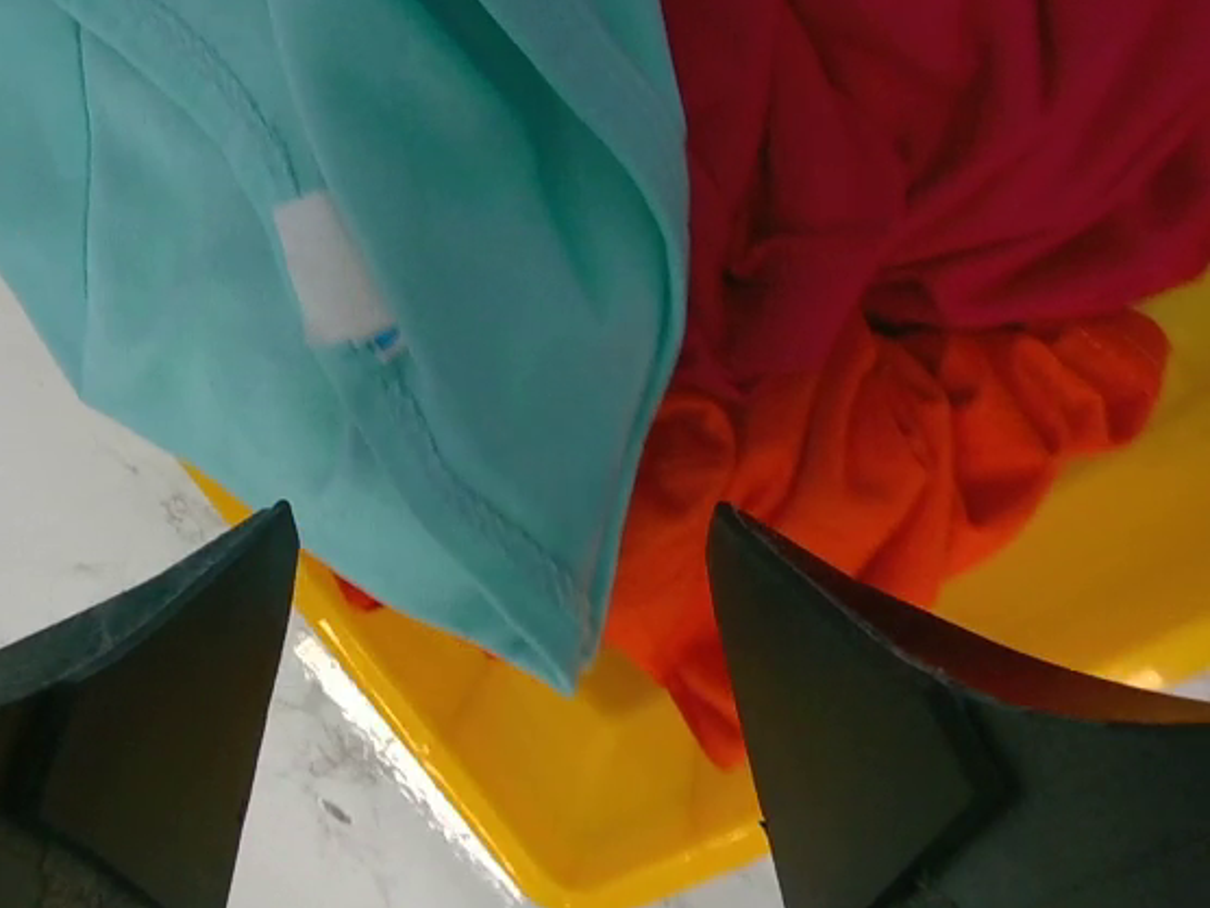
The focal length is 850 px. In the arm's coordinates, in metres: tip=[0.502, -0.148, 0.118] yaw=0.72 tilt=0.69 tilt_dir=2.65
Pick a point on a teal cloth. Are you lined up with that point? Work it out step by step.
Teal cloth: pixel (114, 72)
Spot straight below the gripper: (498, 530)
Gap right in the image: about -0.084 m
Gap up in the image: about 0.082 m
Image right, in the arm's axes = (cos(yaw), sin(yaw)) = (cos(0.72), sin(0.72)) = (0.752, 0.659)
Image up, in the arm's axes = (-sin(yaw), cos(yaw)) = (-0.659, 0.752)
Move = gap right * image right + gap up * image up = -0.084 * (0.752, 0.659) + 0.082 * (-0.659, 0.752) = (-0.117, 0.006) m
New position = tip + move = (0.502, -0.148) + (-0.117, 0.006) = (0.385, -0.142) m
Length of the move = sqrt((-0.117)^2 + 0.006^2) = 0.117 m
Lined up (within 0.02 m)? 0.117 >= 0.02, so no
